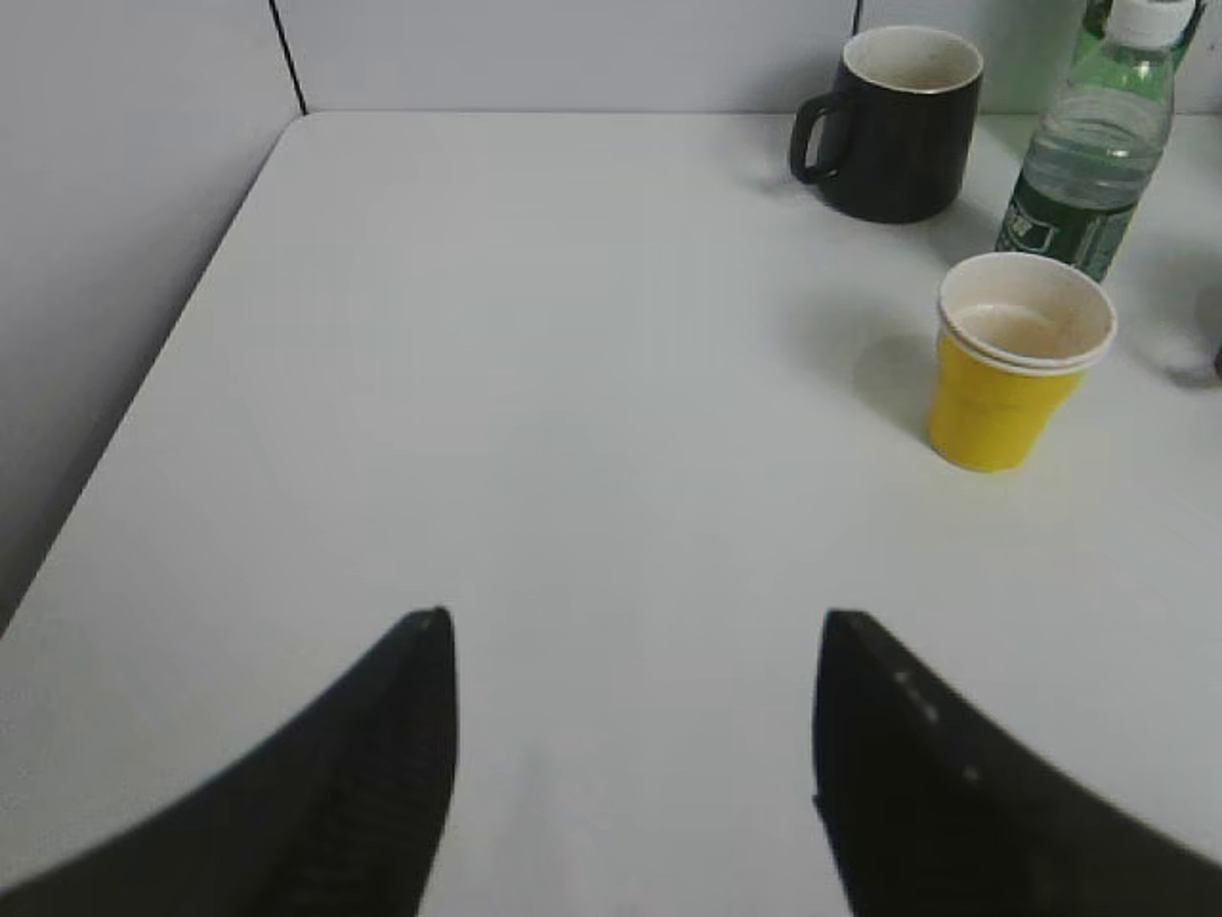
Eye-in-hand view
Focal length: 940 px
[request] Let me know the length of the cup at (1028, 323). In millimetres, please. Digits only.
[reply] 97
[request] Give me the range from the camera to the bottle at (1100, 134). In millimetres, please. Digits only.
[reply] 448
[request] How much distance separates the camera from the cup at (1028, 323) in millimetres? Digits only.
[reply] 426
